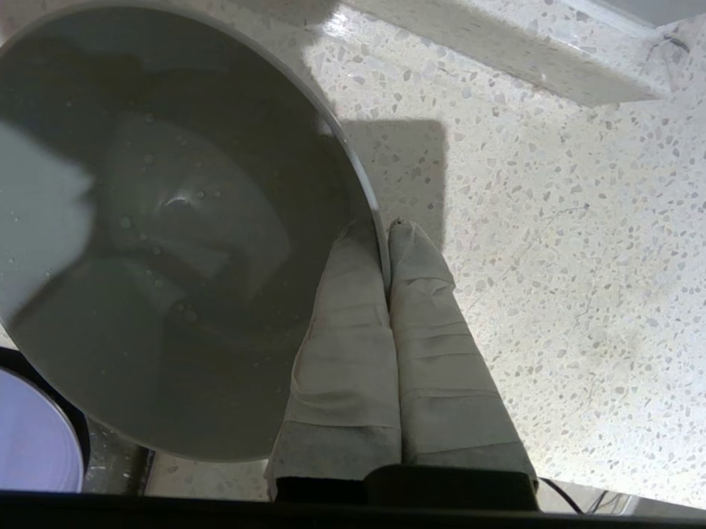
What depth does the camera see pixel x=501, y=201 at?
Around 205 mm
how far between the white speckled stone counter seen at x=596, y=278 and pixel x=484, y=321
Around 56 mm
From the camera, how far is pixel x=598, y=400?
Around 240 mm
Would you say pixel x=590, y=178 is behind pixel x=585, y=461, depth-wise, from the camera's view?
No
